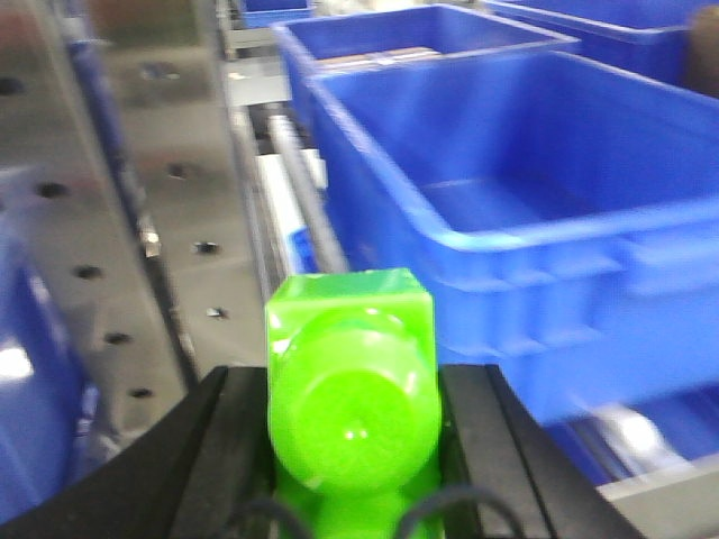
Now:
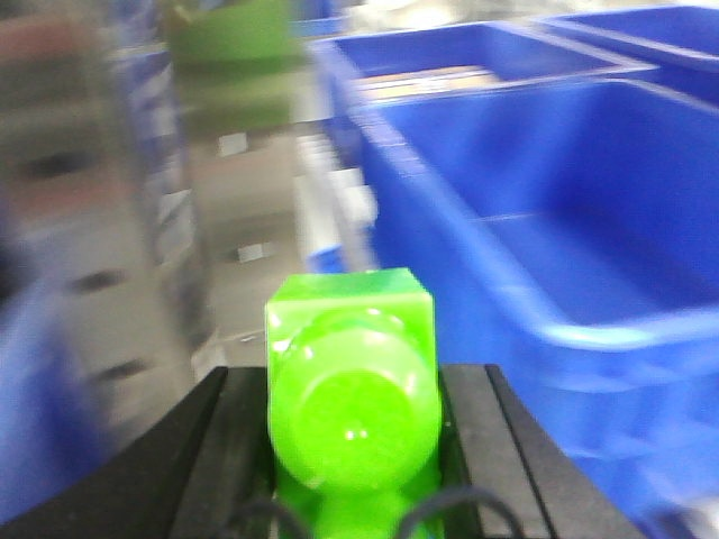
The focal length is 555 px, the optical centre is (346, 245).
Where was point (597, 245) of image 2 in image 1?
[531, 204]
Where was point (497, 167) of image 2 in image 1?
[440, 136]
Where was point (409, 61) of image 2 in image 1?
[364, 43]
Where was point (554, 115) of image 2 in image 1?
[490, 84]
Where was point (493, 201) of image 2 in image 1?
[438, 168]
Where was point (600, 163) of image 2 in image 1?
[535, 130]
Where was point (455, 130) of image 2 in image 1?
[399, 100]
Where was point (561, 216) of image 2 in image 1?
[501, 181]
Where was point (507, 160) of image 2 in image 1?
[449, 128]
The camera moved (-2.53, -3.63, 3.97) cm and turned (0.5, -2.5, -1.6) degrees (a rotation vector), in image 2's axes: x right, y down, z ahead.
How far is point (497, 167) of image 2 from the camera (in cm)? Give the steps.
Same point in image 1: (440, 136)
Lens distortion: small
Corrected for the turn = (440, 136) rotated by (-0.5, 2.5, 1.6) degrees = (468, 143)
Parallax in x = 468 - 497 = -29 px
Pixels from centre = 468 - 346 = 122 px
Depth = (focal length × move right - pixels from centre × move ahead) / parallax = (555 × (-2.53) - 122 × 3.97) / (-29) = (-1404.15 - 484.34) / (-29) = -1888.49 / (-29) = 65.1 cm
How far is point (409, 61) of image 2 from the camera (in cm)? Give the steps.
Same point in image 1: (364, 43)
Lens distortion: small
Corrected for the turn = (364, 43) rotated by (-0.5, 2.5, 1.6) degrees = (394, 49)
Parallax in x = 394 - 409 = -15 px
Pixels from centre = 394 - 346 = 48 px
Depth = (focal length × move right - pixels from centre × move ahead) / parallax = (555 × (-2.53) - 48 × 3.97) / (-15) = (-1404.15 - 190.56) / (-15) = -1594.71 / (-15) = 106.3 cm
